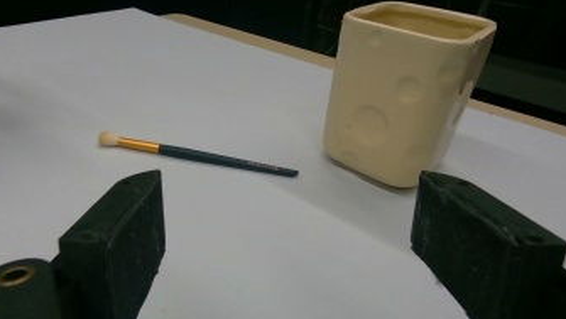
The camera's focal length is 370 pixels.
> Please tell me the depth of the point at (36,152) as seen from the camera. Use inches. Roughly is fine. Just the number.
11
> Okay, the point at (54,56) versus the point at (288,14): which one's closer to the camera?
point at (54,56)
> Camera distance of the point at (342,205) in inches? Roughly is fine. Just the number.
10
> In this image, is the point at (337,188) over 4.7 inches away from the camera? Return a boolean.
True
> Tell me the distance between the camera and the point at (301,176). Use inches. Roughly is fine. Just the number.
11
